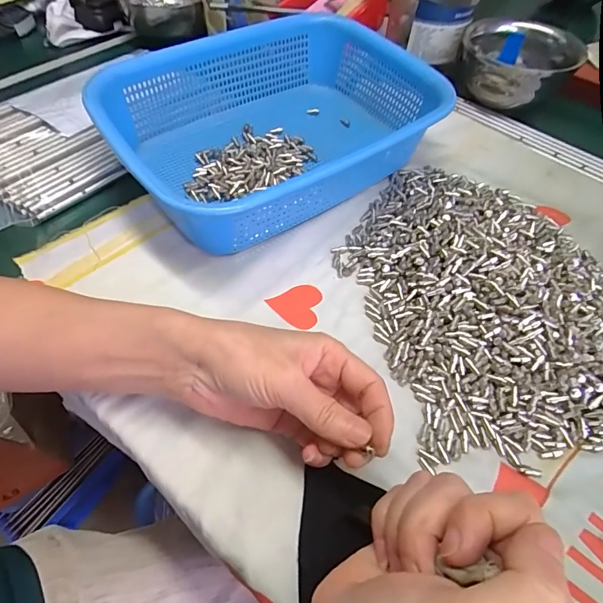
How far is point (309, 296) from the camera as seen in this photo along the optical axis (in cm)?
30.9

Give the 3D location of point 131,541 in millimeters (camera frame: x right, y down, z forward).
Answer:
(-173, 245, 408)

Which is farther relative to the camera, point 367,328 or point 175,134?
point 175,134

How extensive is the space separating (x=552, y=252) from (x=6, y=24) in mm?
724

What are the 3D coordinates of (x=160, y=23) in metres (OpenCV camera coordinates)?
(-0.178, -0.351, 0.504)

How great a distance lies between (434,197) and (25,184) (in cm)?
36.2

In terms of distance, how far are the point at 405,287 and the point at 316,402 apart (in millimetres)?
145

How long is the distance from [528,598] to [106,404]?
0.774 feet

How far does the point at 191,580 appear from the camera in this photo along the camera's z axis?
39.2 cm

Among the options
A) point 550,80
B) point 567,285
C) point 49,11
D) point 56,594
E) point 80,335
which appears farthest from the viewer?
point 49,11

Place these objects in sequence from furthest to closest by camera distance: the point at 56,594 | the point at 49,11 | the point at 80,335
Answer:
the point at 49,11
the point at 56,594
the point at 80,335

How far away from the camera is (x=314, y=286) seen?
31.4cm

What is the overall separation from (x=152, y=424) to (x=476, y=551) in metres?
0.19

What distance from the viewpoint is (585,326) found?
281 mm

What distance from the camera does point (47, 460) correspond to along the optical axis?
669mm

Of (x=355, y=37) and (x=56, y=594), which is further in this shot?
(x=355, y=37)

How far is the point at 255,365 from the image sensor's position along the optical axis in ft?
0.65

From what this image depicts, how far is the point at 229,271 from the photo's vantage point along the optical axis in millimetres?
319

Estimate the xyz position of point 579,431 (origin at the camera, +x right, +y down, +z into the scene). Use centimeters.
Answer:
(17.2, 8.1, 24.8)

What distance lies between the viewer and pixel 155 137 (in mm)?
395

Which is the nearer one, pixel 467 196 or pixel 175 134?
pixel 467 196

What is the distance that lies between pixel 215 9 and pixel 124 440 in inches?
18.11

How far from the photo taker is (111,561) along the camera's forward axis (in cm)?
38.1
